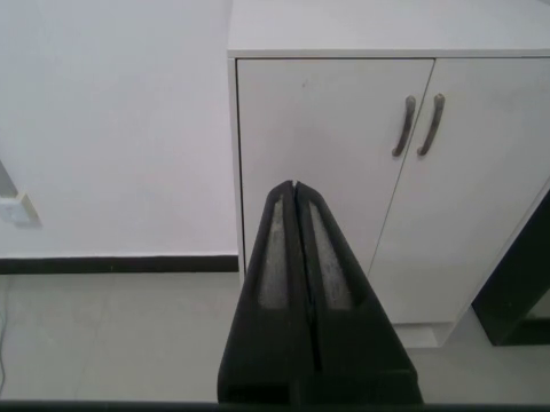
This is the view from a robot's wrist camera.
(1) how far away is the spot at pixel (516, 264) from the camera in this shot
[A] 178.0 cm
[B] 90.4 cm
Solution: [B]
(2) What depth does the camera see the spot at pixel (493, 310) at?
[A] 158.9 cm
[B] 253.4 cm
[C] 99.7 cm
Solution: [C]
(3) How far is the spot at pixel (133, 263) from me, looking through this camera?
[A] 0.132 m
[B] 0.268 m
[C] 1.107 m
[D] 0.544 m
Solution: [C]
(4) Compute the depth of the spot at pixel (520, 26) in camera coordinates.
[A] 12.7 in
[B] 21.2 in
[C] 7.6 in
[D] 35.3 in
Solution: [B]
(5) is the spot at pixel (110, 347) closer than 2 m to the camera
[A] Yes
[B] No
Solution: [A]
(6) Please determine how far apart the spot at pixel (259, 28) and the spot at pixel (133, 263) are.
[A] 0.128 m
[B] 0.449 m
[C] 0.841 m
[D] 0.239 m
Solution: [C]
